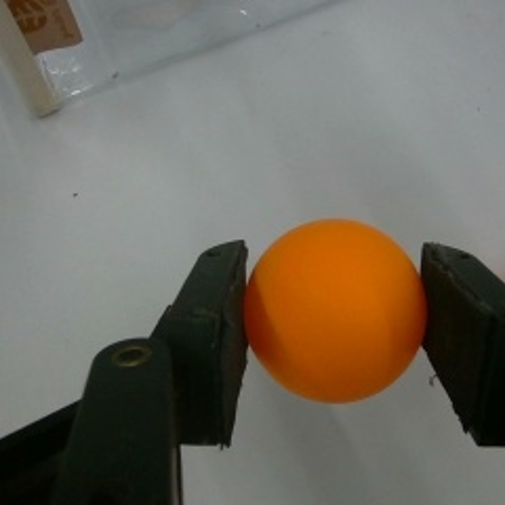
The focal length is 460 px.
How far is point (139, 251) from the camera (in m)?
0.168
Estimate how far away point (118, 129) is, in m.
0.181
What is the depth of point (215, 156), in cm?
18.0
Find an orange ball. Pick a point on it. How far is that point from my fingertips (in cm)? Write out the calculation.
Where the fingertips would meet: at (332, 278), depth ≈ 11.2 cm
Orange ball: at (335, 301), depth ≈ 7.8 cm
Ahead = object depth - fingertip depth = 7.8 - 11.2 = -3.4 cm
Right of the fingertips ≈ -0.2 cm
Down from the fingertips ≈ 0.2 cm
Distance = √(ahead² + right² + down²) = √((-3.4)² + (-0.2)² + 0.2²) = 3.4 cm
